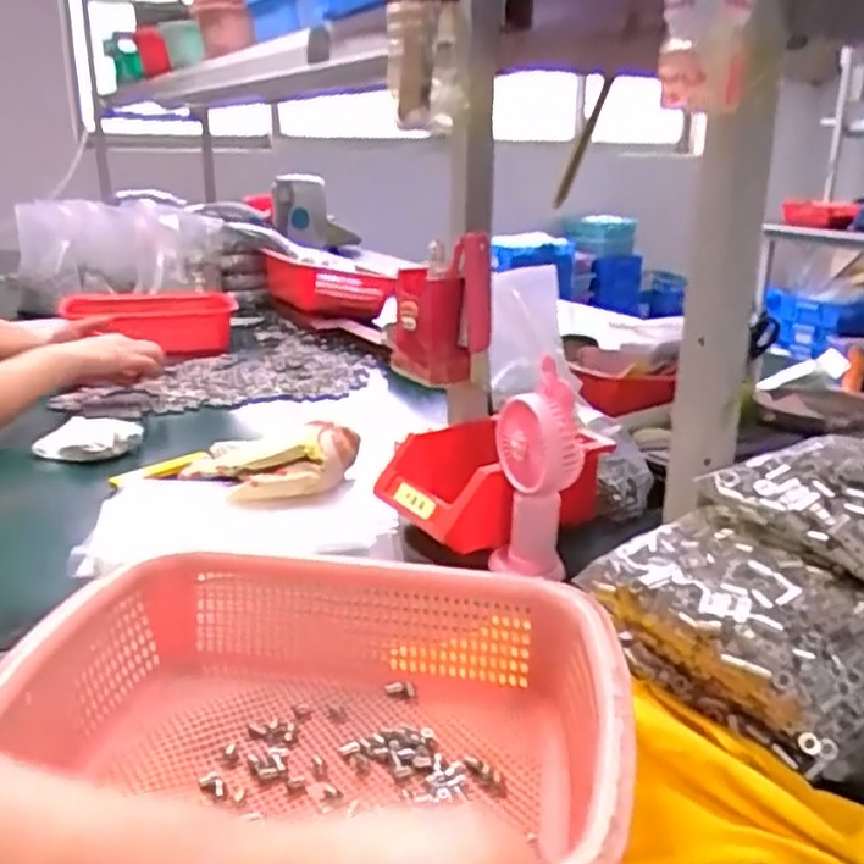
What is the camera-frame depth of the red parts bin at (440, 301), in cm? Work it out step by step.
Edge pixels: (463, 236), (463, 382)
True size across the line of sight ≈ 13.4 cm
Size in pixels = 382 - 236 = 146 px
Focal length ≈ 840 px
Distance from the camera = focal length * true size / size in pixels = 840 * 13.4 / 146 = 77.1 cm
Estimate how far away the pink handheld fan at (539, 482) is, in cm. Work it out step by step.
Edge pixels: (544, 357), (532, 577)
True size across the line of sight ≈ 17.2 cm
Size in pixels = sqrt((544 - 532)^2 + (577 - 357)^2) = 220 px
Distance from the camera = focal length * true size / size in pixels = 840 * 17.2 / 220 = 65.7 cm
